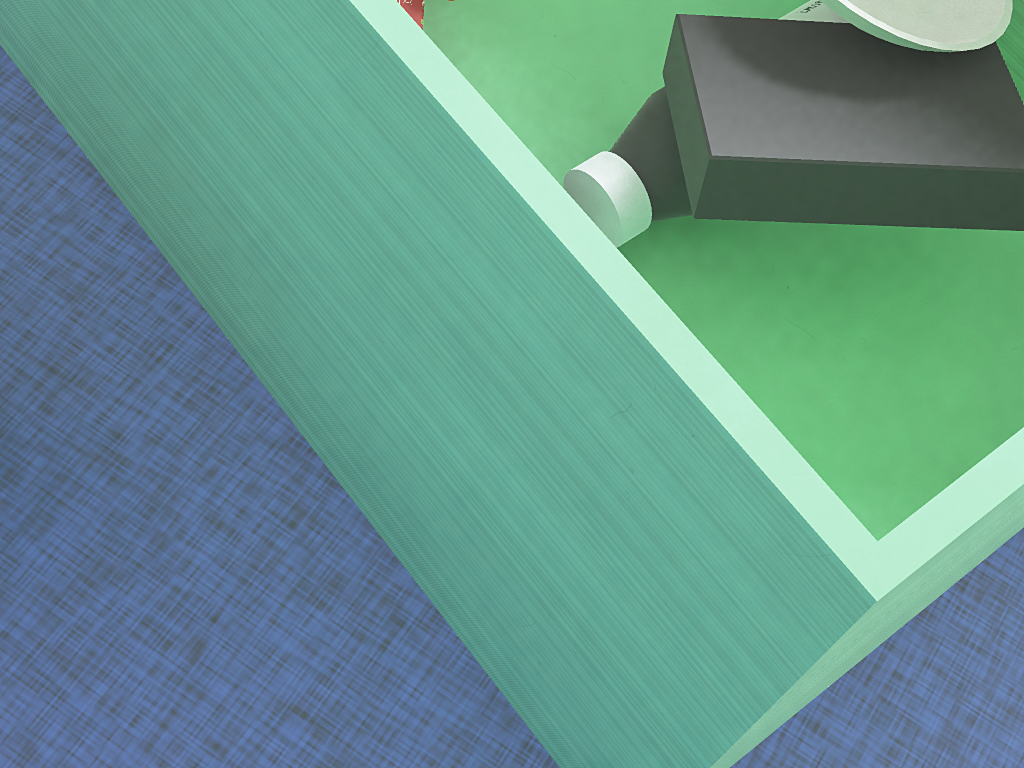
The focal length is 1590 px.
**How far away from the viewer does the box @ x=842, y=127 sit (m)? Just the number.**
0.481

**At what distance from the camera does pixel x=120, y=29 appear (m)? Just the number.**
0.438

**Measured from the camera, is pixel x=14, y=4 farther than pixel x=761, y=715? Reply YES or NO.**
YES

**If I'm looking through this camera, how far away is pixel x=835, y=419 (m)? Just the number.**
0.531

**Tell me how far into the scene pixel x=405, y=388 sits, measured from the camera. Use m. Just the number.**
0.403

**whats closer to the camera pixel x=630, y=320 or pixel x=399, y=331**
pixel x=630, y=320

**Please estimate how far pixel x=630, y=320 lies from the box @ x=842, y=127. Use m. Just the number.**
0.222

